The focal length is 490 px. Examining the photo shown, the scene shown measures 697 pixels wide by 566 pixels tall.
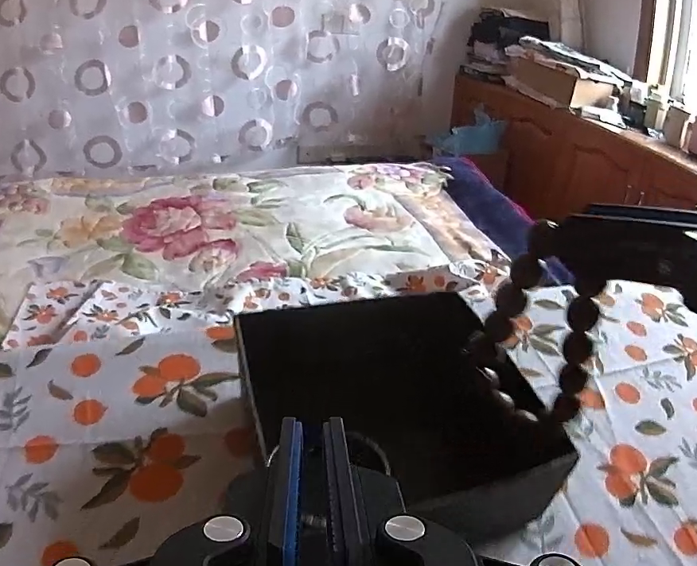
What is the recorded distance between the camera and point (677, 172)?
1.175 metres

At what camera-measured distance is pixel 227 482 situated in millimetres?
221

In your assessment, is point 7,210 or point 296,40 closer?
point 7,210

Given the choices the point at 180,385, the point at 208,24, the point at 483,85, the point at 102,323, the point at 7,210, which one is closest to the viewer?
the point at 180,385

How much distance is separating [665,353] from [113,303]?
787 mm

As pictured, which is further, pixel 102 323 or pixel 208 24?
pixel 208 24

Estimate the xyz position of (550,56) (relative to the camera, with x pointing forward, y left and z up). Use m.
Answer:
(1.591, -0.767, 0.857)

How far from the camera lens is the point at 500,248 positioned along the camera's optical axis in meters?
1.109

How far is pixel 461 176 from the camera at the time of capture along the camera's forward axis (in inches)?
54.81

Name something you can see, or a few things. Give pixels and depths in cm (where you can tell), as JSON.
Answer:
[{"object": "black open box", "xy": [497, 478]}, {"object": "floral quilt", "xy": [187, 224], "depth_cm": 105.8}, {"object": "bracelet", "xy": [577, 343]}, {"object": "cluttered wooden cabinet", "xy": [593, 145], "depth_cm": 147.9}]

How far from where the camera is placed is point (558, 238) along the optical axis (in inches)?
5.67

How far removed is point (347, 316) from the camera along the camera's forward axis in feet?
0.849

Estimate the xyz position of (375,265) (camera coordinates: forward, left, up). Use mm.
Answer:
(956, -52, 35)

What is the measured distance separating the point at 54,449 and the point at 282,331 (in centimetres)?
14.4

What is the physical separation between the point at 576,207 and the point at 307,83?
1.188 metres

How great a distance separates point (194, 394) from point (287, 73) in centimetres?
190.4

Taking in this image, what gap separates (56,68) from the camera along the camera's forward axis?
5.085ft

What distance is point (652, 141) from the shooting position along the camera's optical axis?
1.368 meters
